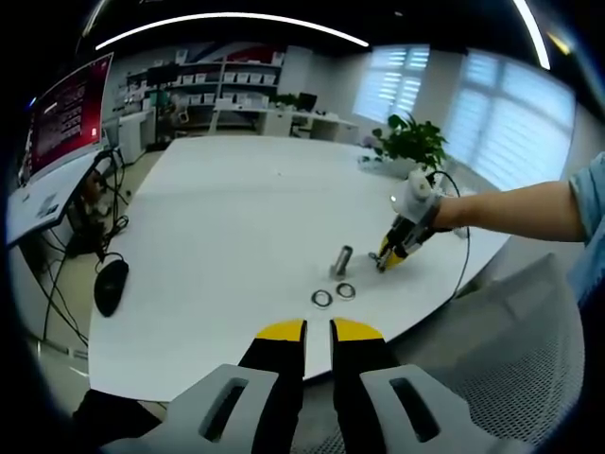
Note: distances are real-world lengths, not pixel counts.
The estimated distance from point (330, 200) to point (229, 222) is 30.1 centimetres.
The estimated distance from point (358, 243) to point (233, 223) is 28.9 centimetres.
The estimated distance from point (267, 168) to point (270, 128) is 256.9 centimetres.
As for point (330, 200) and point (358, 243), the farther away is point (330, 200).
From the lens, point (267, 168) is about 68.6 centimetres away.
Between point (270, 128) and point (229, 222), the greater distance from the camera belongs to point (270, 128).
The camera's distance to point (233, 223) comes out to 41.7 centimetres.
Point (305, 174) sits 71.7 centimetres from the camera.
